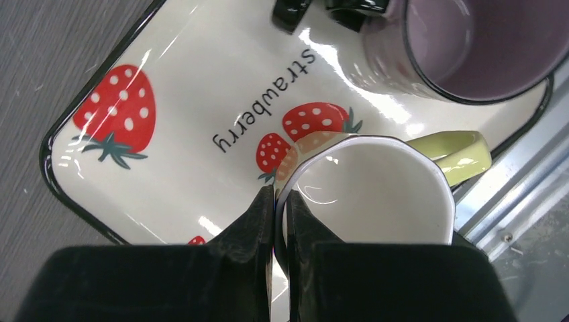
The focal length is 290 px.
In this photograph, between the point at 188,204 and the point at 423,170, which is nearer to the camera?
the point at 423,170

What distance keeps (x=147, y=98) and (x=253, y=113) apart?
8.7 cm

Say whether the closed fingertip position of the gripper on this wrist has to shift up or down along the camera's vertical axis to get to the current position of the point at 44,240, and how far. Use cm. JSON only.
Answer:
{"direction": "down", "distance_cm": 5.8}

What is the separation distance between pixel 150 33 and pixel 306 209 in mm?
191

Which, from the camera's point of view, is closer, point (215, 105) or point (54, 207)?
point (215, 105)

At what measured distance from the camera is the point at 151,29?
0.706ft

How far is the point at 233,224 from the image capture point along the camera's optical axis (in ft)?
0.31

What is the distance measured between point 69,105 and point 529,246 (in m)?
0.42

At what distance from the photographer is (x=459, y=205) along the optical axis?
0.26 m

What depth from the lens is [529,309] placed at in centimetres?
28.9

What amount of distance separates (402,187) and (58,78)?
27.1 cm

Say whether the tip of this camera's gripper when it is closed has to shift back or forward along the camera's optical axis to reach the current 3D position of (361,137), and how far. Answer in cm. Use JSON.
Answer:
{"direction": "back", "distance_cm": 2.9}

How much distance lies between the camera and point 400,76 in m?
0.17

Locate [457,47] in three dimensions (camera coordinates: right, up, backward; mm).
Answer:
(129, 86, -216)

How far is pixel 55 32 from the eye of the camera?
0.22 m

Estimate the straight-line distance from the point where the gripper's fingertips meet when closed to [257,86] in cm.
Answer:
11.5

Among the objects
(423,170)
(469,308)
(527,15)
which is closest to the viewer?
(469,308)

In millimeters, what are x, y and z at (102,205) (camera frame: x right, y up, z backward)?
(-162, -38, -253)

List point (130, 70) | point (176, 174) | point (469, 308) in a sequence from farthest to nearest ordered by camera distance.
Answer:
1. point (176, 174)
2. point (130, 70)
3. point (469, 308)

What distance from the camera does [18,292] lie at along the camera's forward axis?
11.31 inches

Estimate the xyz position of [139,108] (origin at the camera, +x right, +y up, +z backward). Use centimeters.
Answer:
(-12.0, 4.4, -23.5)

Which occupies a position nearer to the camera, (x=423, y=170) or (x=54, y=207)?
(x=423, y=170)

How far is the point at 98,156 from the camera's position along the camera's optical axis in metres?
0.24

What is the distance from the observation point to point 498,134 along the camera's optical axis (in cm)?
23.7

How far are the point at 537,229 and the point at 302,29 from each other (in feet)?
0.91

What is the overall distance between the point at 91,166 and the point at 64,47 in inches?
3.78

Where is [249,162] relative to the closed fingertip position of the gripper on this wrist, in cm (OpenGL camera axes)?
(-2.9, 1.6, -9.9)
